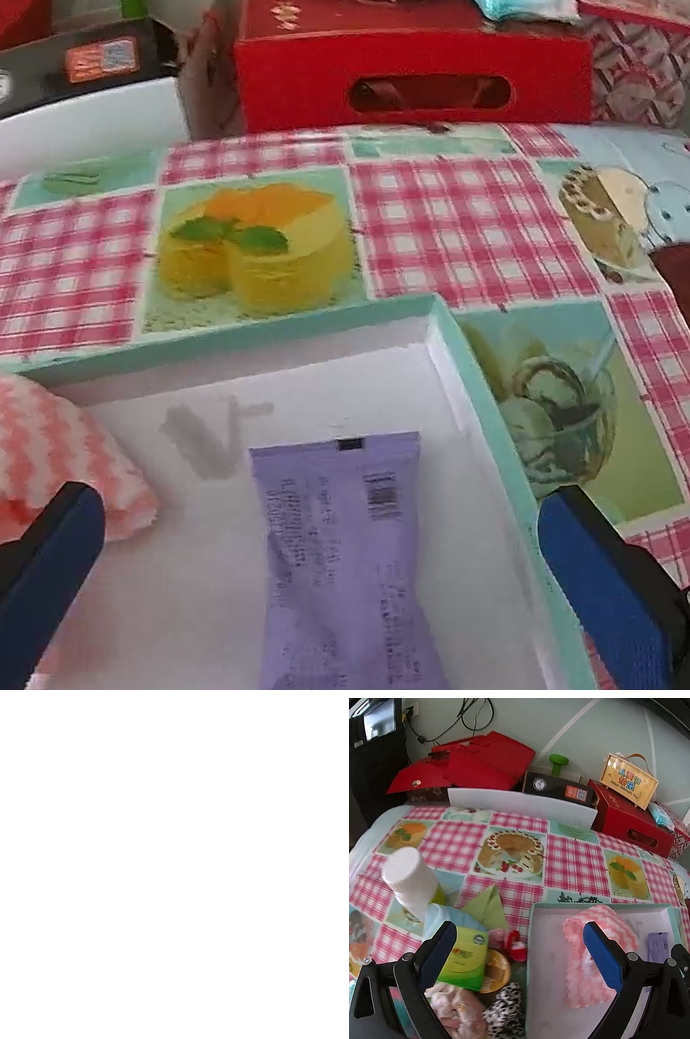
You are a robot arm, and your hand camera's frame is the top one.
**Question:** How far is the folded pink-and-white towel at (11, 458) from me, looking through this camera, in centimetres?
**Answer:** 14.5

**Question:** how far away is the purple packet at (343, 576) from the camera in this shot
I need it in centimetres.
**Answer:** 15.9

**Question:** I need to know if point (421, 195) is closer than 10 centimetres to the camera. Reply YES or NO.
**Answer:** NO

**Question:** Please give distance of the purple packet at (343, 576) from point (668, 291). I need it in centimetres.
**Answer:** 22.9

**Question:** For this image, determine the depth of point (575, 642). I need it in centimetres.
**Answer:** 13.3

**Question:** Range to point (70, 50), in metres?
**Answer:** 0.324

